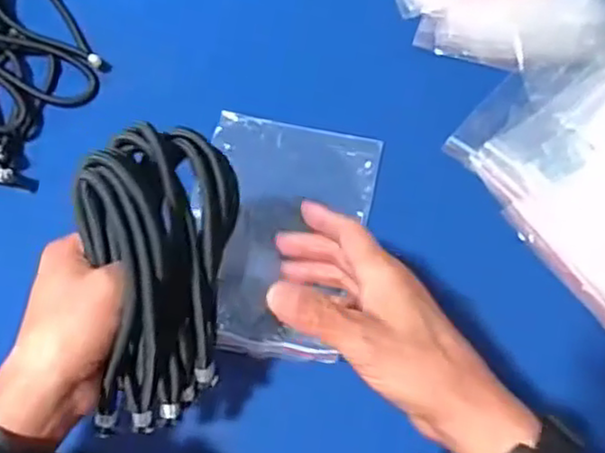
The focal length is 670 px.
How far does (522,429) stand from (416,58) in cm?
45.1

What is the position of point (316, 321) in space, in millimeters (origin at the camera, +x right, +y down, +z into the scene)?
(7, 49, 348)

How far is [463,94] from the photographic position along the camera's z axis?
672 millimetres

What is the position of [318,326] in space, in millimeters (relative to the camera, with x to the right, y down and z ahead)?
(8, 52, 349)

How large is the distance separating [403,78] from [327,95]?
0.081 m

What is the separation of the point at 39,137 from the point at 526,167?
46.0 centimetres

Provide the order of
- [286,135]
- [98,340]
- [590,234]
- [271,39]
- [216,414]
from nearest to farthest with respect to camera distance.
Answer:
[98,340] < [216,414] < [590,234] < [286,135] < [271,39]

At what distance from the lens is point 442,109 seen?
665 millimetres

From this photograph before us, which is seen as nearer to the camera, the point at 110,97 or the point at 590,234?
the point at 590,234

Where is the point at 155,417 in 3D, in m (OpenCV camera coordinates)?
(-0.092, 0.119, 0.417)

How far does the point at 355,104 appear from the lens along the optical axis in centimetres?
67.5

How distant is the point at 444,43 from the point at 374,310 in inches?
17.00

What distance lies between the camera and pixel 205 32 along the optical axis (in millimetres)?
712

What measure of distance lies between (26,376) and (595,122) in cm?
55.6

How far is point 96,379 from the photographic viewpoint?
0.391 meters

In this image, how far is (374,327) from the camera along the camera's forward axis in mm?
354

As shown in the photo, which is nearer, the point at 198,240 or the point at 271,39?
the point at 198,240

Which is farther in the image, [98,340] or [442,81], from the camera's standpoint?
[442,81]

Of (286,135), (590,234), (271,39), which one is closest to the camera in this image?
(590,234)

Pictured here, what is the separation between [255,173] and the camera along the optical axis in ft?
2.027

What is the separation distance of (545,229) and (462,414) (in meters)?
0.286

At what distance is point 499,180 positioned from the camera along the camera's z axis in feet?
2.023

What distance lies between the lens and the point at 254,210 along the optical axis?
0.587m
